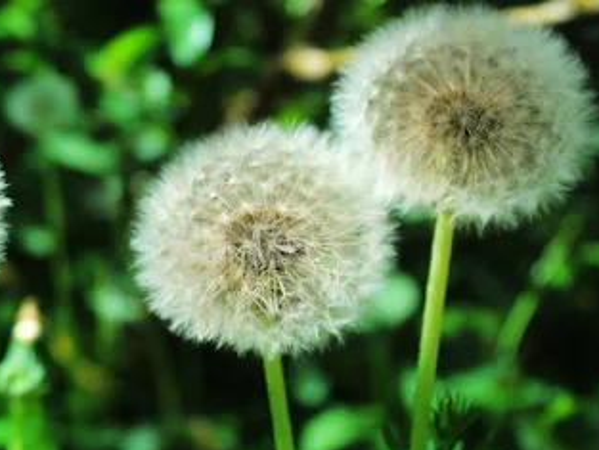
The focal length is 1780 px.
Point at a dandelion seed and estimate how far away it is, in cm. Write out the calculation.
Position in the image: (261, 242)
Opposite edges: (133, 244), (389, 240)
Span in the image = sqrt((389 - 133)^2 + (244 - 240)^2) = 256 px
Physical span: about 4.5 cm
Distance = focal length * physical span / span in the image = 1780 * 4.5 / 256 = 31.3 cm
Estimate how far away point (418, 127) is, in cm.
31.5
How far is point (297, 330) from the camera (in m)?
0.309
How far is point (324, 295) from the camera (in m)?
0.312
